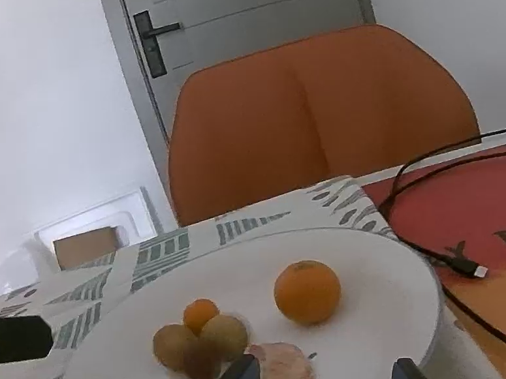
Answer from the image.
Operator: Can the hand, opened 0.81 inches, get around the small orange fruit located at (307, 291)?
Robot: No
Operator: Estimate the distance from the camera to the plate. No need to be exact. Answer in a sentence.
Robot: The distance between the lens and the plate is 10 inches.
